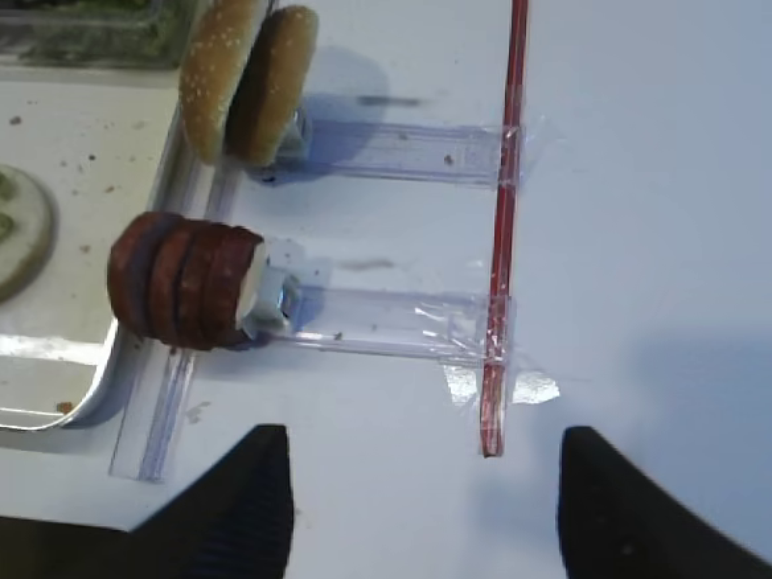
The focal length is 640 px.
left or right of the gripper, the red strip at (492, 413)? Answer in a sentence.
Relative to my fingers, the red strip at (492, 413) is on my right.
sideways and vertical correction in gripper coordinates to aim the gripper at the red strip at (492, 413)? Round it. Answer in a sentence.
The in-plane displacement from the gripper axis to the red strip at (492, 413) amounts to 4 centimetres right and 10 centimetres down.
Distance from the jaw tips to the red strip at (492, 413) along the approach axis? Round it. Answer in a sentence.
For the fingertips to be even with the red strip at (492, 413), the arm must advance 19 centimetres.
